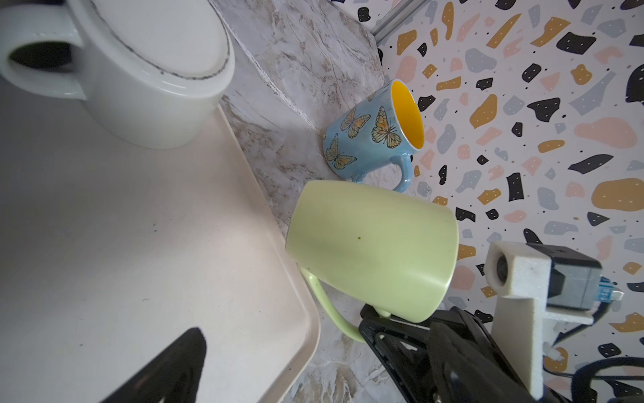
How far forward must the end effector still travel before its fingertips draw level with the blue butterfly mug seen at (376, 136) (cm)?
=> 20.5
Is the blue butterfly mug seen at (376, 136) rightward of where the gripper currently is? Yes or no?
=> yes
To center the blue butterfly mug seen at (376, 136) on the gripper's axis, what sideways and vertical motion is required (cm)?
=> 6.8 to the right, 4.1 up
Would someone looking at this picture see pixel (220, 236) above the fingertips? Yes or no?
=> yes
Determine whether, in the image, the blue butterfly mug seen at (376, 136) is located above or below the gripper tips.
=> above
